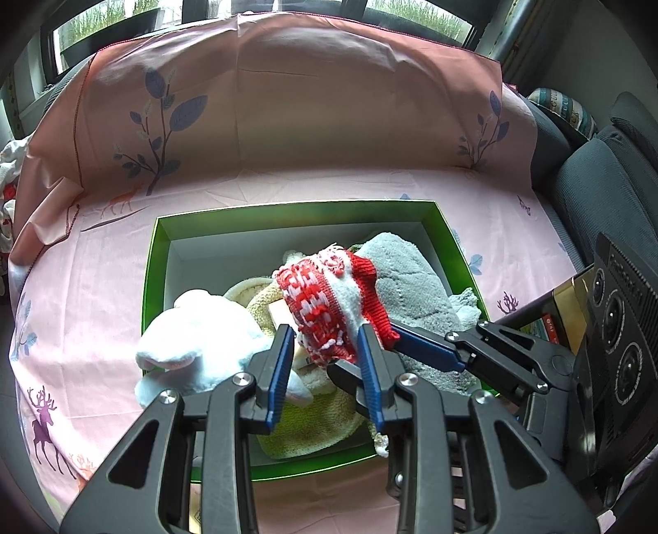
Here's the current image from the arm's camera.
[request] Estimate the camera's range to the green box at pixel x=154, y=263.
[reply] 6.5 inches
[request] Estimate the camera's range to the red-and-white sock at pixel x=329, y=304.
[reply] 4.7 inches
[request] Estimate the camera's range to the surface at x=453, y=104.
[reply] 14.1 inches
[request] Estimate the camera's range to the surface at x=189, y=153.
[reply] 12.0 inches
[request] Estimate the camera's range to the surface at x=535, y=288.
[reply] 12.8 inches
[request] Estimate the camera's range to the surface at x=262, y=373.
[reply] 3.2 inches
